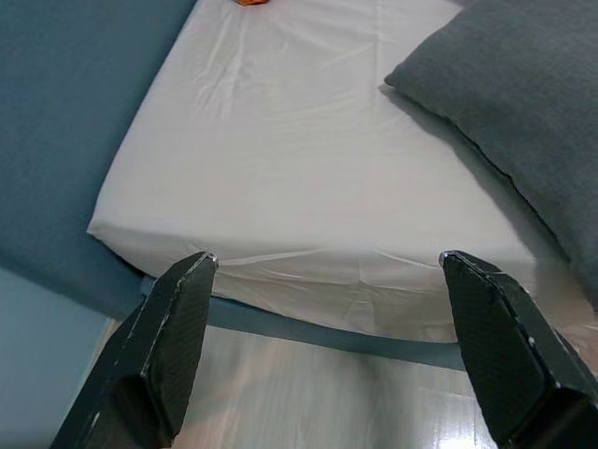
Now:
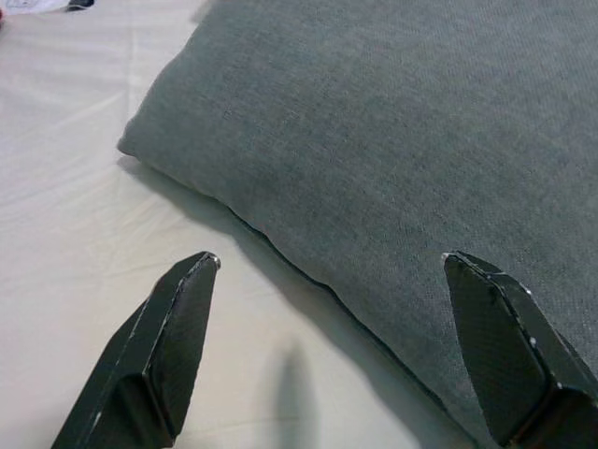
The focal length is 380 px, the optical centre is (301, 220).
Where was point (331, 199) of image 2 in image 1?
[529, 126]
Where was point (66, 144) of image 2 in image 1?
[338, 74]
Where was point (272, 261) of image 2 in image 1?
[470, 162]
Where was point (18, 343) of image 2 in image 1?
[326, 178]
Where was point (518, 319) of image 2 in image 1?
on the gripper
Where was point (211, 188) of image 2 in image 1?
[447, 113]
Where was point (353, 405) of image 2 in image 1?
[507, 238]
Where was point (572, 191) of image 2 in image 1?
out of view
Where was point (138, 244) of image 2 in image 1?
[388, 140]
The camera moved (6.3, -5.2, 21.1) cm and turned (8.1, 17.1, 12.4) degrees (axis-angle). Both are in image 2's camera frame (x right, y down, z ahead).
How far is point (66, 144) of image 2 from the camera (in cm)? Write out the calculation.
Match in image 1: (338, 74)
Lens distortion: small
Without the rotation = (338, 74) rotated by (-8.1, -17.1, -12.4) degrees = (199, 138)
Disparity in x = 199 - 66 = 133 px
Pixels from centre = 199 - 301 = -102 px
Depth = (focal length * move right - pixels from centre * move ahead) / disparity = (380 * 6.3 - (-102) * 21.1) / 133 = (2394 - (-2152.2)) / 133 = 4546.2 / 133 = 34.2 cm
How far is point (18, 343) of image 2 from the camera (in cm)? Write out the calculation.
Match in image 1: (326, 178)
Lens distortion: small
Without the rotation = (326, 178) rotated by (-8.1, -17.1, -12.4) degrees = (208, 240)
Disparity in x = 208 - 18 = 190 px
Pixels from centre = 208 - 301 = -93 px
Depth = (focal length * move right - pixels from centre * move ahead) / disparity = (380 * 6.3 - (-93) * 21.1) / 190 = (2394 - (-1962.3)) / 190 = 4356.3 / 190 = 22.9 cm
